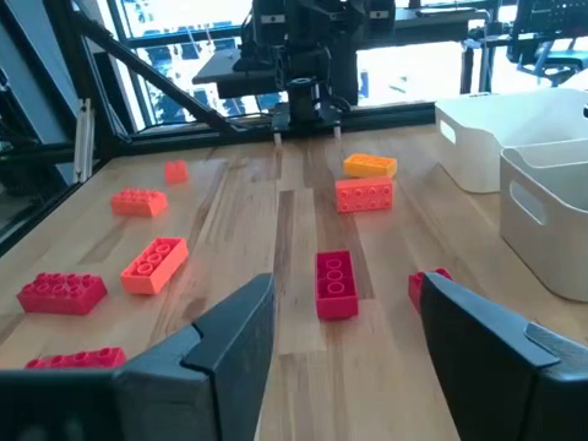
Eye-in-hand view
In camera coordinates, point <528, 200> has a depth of 12.9 in.
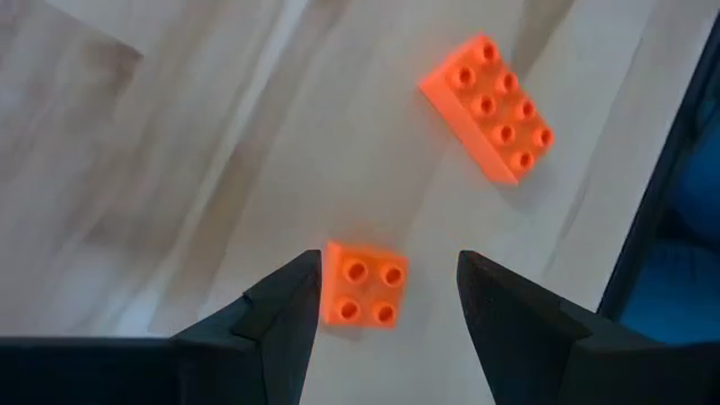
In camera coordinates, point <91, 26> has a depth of 5.3 in.
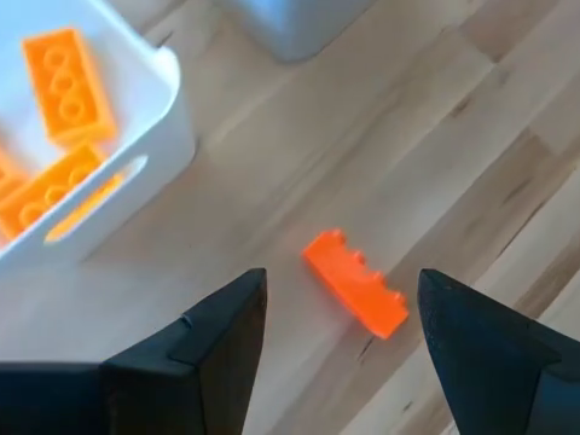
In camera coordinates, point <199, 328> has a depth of 2.8 in.
